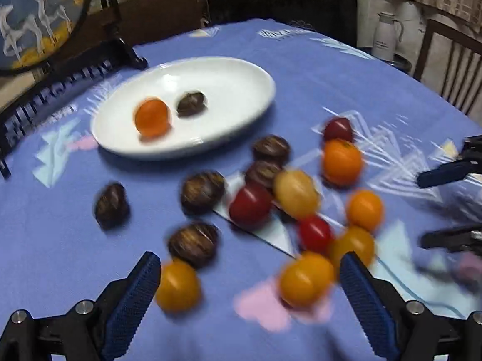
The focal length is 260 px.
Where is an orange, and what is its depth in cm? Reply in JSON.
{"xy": [341, 159], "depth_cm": 22.0}
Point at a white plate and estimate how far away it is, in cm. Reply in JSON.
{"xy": [237, 90], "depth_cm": 36.4}
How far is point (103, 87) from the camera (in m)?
0.462
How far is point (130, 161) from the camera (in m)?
0.284
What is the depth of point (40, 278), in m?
0.183
